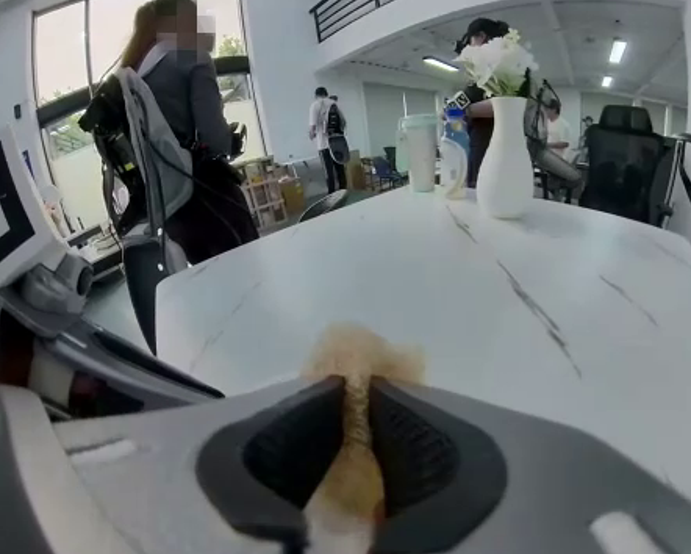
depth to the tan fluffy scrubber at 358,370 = 0.1 meters
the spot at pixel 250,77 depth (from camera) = 3.2 meters
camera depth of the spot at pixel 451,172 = 0.5 meters
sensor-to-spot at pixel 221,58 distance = 2.8 meters
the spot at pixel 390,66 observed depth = 3.8 meters
